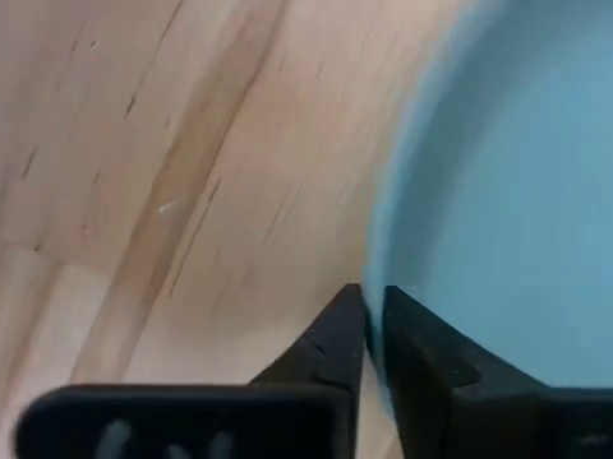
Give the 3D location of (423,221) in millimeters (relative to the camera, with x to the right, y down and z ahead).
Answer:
(30, -2, 104)

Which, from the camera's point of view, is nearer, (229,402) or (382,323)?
(229,402)

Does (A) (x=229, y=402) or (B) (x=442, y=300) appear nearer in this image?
(A) (x=229, y=402)

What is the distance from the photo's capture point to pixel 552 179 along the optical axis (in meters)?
0.110

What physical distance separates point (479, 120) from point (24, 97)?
0.326ft

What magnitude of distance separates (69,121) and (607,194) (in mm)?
139

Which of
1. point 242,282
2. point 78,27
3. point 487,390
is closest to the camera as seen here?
point 487,390

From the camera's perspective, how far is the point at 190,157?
9.4cm

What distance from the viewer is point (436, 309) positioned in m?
0.108

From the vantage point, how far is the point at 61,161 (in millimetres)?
87

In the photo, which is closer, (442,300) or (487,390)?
(487,390)

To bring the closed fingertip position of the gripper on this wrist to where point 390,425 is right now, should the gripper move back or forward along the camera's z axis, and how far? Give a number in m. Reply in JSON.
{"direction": "forward", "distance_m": 0.021}

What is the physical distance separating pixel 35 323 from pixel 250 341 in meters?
0.047

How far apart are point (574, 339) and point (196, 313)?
11.3 centimetres

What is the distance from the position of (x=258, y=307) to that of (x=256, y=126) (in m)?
0.045

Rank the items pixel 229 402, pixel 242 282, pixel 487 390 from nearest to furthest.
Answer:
pixel 229 402, pixel 487 390, pixel 242 282

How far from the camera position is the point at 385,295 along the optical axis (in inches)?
3.81

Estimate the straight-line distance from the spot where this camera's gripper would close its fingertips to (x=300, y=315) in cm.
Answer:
2.0

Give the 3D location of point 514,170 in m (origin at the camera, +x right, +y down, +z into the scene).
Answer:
(0.056, -0.016, 0.107)

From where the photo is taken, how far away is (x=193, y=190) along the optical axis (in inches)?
3.77

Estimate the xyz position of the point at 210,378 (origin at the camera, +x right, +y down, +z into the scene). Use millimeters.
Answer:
(-24, 38, 107)

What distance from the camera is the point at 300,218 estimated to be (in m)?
0.105

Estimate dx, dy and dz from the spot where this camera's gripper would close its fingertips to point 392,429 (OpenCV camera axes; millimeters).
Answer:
(9, 44, 21)

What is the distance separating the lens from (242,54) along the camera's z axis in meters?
0.092

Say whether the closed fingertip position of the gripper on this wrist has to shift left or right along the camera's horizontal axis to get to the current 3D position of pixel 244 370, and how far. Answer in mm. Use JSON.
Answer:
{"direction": "left", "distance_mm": 35}

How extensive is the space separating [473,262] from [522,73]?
1.99 inches

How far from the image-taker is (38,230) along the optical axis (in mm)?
89
